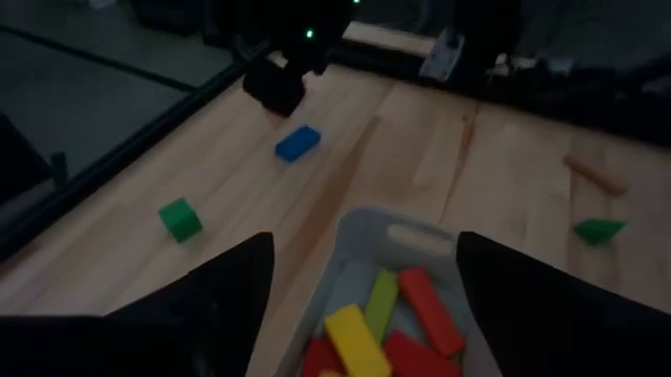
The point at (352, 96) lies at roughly 55.6 cm from the camera.
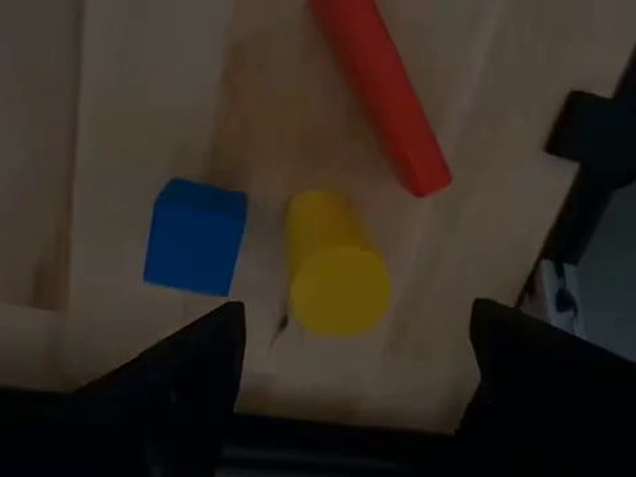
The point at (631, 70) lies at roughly 16.3 cm from the camera.
